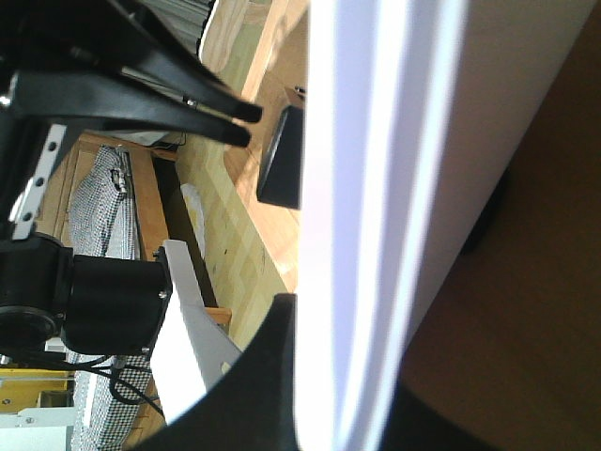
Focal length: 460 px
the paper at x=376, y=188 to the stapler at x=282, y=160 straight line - 3.0 inches
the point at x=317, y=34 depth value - 2.4 inches
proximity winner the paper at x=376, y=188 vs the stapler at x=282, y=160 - The paper
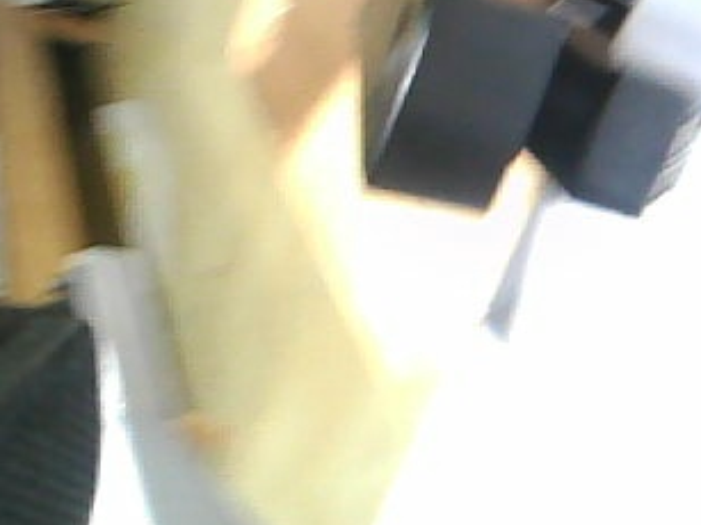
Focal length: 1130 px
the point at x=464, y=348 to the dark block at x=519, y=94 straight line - 6.2 inches
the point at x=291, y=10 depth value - 17.0 inches
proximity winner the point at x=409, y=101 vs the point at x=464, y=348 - The point at x=409, y=101
